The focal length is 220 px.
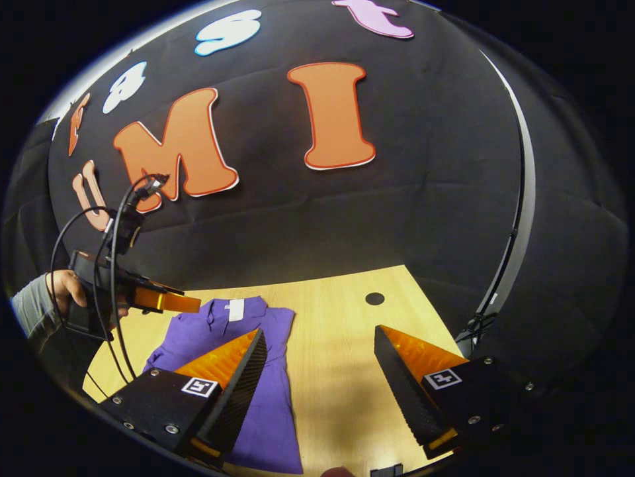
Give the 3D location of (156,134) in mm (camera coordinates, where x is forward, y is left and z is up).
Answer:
(336, 379, 286)

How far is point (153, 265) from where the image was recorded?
0.59 meters

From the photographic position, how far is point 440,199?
0.51m

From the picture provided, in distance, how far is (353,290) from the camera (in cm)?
60.6

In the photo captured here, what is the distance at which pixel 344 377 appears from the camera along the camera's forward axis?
32.6 centimetres

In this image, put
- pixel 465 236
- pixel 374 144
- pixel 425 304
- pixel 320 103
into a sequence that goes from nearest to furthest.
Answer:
pixel 320 103, pixel 374 144, pixel 425 304, pixel 465 236

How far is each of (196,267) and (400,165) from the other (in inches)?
27.28

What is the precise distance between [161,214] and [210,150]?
255mm

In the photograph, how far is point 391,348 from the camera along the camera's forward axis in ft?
0.35

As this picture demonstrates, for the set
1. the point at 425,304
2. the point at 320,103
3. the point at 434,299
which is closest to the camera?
the point at 320,103

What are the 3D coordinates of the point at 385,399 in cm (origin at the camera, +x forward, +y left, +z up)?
(25.7, -12.4, -31.9)

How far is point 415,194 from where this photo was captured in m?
0.51

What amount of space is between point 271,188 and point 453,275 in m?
0.66

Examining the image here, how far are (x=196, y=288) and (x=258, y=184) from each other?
525 millimetres

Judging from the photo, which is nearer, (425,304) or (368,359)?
(368,359)

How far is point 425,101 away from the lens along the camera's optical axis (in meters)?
0.36

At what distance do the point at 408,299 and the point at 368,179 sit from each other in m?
0.37

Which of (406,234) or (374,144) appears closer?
(374,144)

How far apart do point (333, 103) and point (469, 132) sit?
1.214ft

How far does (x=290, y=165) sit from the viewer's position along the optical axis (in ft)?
1.45

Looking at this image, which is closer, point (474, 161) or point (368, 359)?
point (368, 359)

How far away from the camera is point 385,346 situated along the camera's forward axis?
12.0 centimetres

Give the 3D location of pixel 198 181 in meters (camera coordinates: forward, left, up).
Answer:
(0.427, 0.277, 0.155)
